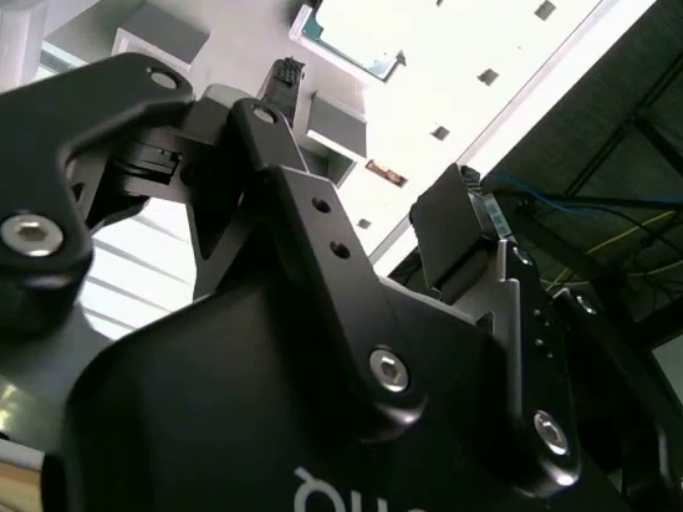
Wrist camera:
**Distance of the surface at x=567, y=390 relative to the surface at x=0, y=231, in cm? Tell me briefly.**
Straight-line distance, the surface at x=0, y=231 to the surface at x=567, y=390: 9.3cm.

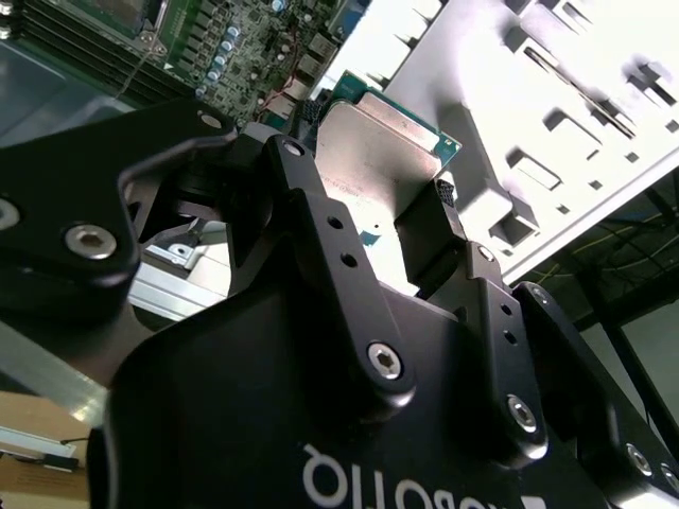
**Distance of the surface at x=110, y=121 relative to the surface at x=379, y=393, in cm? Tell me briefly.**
Straight-line distance, the surface at x=379, y=393 to the surface at x=110, y=121: 7.5cm.

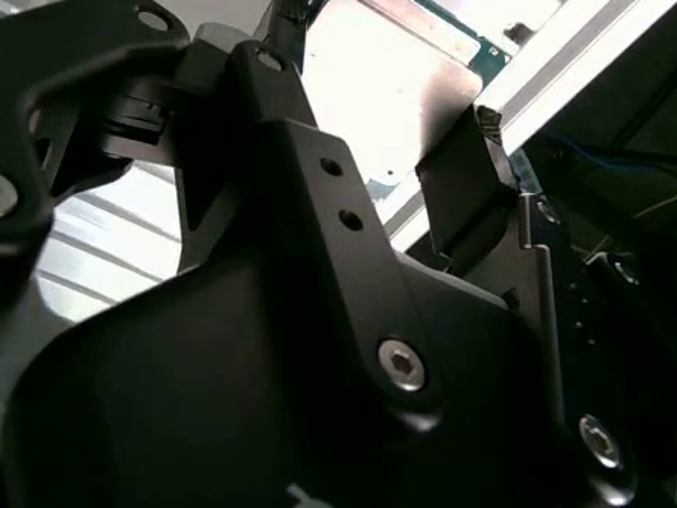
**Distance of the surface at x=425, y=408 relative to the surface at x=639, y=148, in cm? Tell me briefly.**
Straight-line distance, the surface at x=639, y=148 to the surface at x=425, y=408: 133.1cm.

